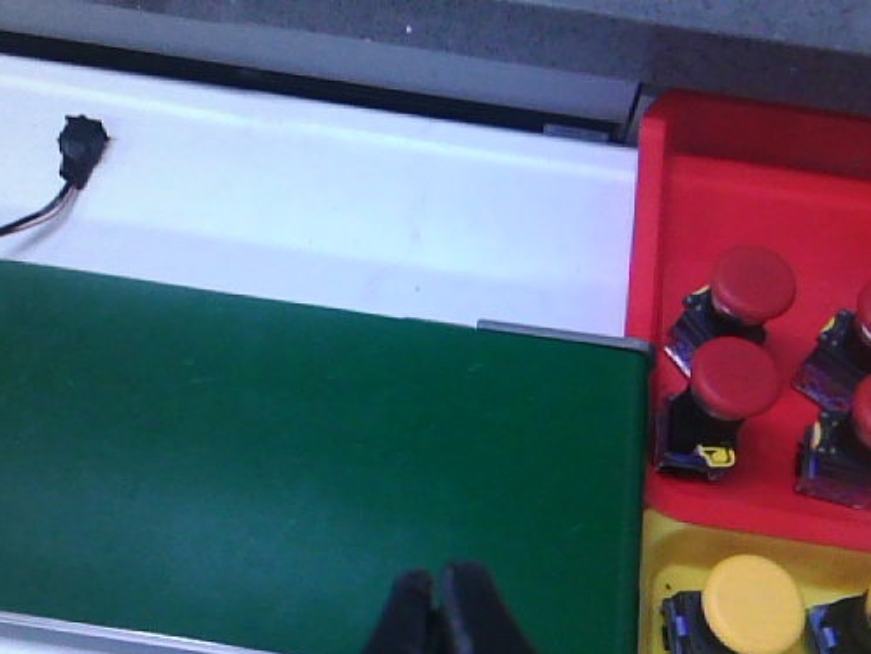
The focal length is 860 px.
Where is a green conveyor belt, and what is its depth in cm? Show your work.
Location: (114, 451)
Edge pixels: (231, 643), (279, 304)
Apparent size = √((279 - 231)² + (643 - 304)²) = 342 px
True size ≈ 14.3 cm
Depth = focal length × true size / apparent size = 860 × 14.3 / 342 = 36.0 cm
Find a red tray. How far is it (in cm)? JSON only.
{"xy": [857, 200], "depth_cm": 49.8}
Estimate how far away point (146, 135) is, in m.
0.51
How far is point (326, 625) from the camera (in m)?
0.32
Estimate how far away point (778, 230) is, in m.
0.49
